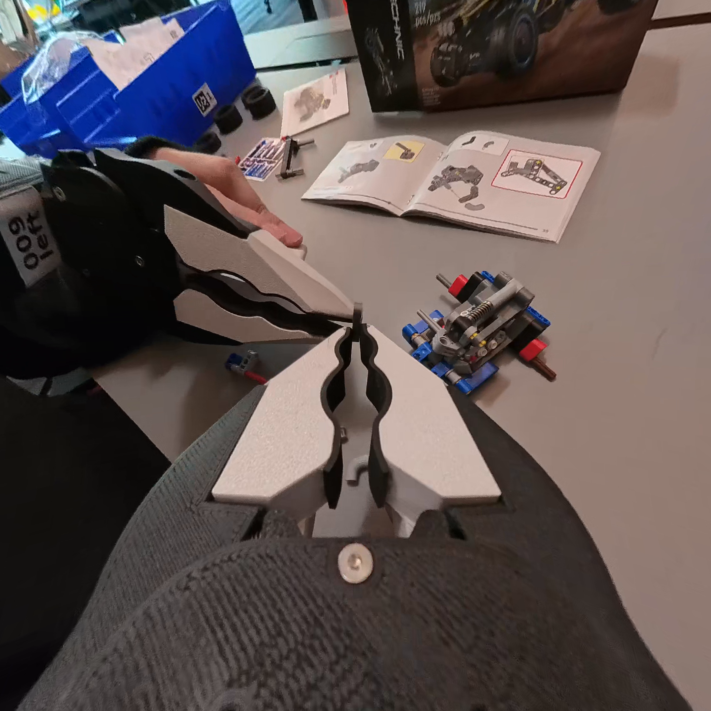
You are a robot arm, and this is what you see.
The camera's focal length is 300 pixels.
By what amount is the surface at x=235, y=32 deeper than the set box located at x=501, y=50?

234 millimetres

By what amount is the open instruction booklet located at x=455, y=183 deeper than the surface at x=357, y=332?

127 millimetres

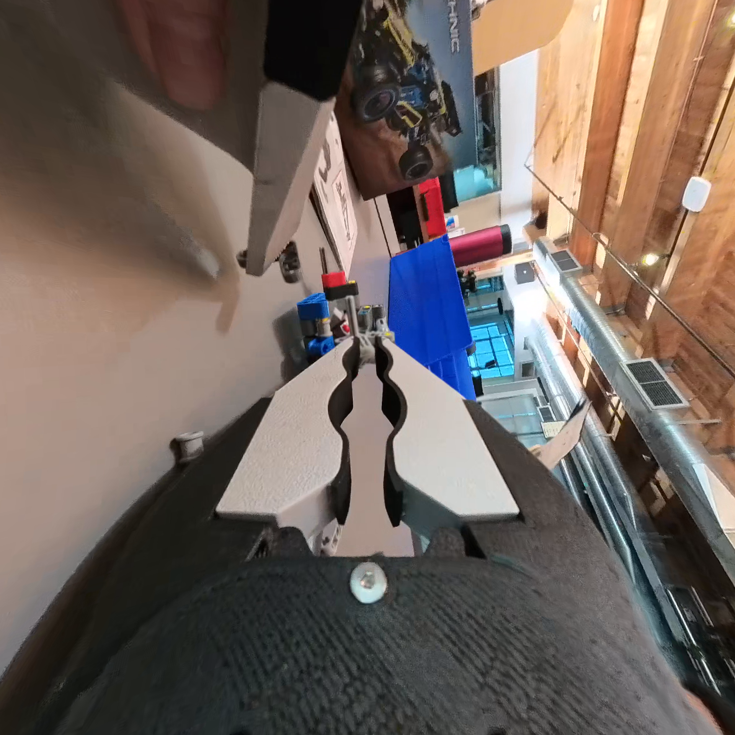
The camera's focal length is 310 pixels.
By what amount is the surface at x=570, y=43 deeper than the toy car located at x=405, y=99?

4032 millimetres

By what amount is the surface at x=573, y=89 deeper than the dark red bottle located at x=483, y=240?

4075 millimetres

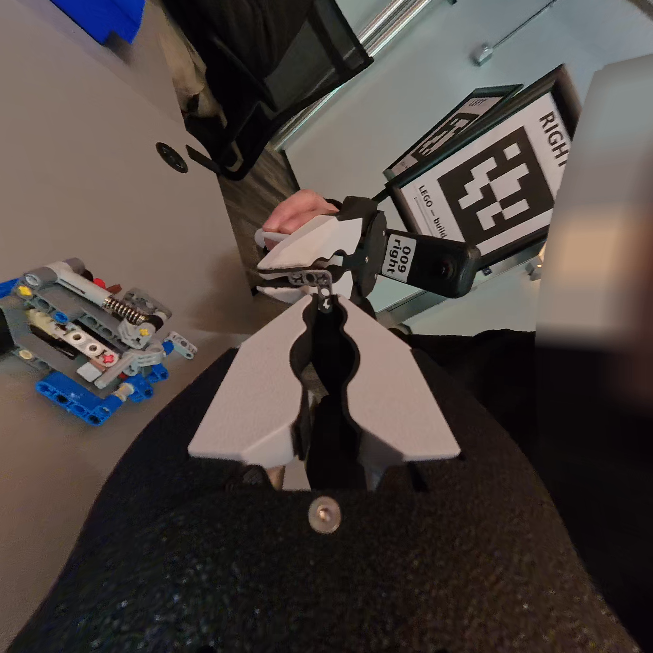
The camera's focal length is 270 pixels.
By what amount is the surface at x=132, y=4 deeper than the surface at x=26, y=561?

200 millimetres

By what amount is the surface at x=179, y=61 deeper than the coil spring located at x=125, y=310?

544 millimetres

